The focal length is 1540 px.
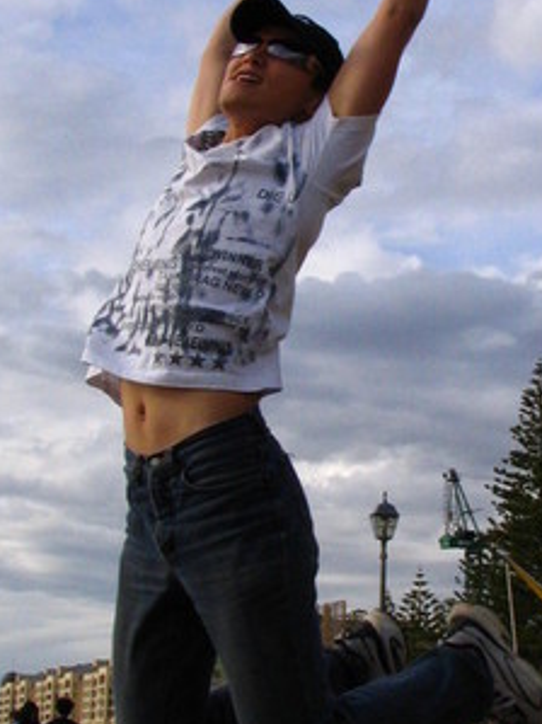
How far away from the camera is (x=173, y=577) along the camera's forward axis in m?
3.57

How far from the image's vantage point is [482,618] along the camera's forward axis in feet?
13.9

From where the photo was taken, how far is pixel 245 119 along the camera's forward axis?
13.2 ft

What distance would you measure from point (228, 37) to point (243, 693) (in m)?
1.92

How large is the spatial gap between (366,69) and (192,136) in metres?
0.59

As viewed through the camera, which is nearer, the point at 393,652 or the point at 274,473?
the point at 274,473

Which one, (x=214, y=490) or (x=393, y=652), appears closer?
(x=214, y=490)

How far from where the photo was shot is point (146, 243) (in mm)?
3908

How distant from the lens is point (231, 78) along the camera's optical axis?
4.02m

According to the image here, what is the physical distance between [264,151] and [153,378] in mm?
687

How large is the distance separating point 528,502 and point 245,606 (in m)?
74.5

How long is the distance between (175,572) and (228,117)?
1.27 m

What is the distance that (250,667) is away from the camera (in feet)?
11.2

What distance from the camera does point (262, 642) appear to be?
340cm

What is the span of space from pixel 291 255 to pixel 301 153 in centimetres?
27

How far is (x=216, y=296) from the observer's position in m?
3.64

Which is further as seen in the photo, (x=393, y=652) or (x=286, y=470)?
(x=393, y=652)

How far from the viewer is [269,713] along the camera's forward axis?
3447 millimetres

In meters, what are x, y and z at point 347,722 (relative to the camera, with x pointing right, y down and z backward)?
(0.18, 0.86, -3.64)

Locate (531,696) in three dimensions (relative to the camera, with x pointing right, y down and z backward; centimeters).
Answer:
(69, 89, -405)

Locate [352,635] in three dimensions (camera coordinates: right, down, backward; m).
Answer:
(0.23, 0.76, -4.28)
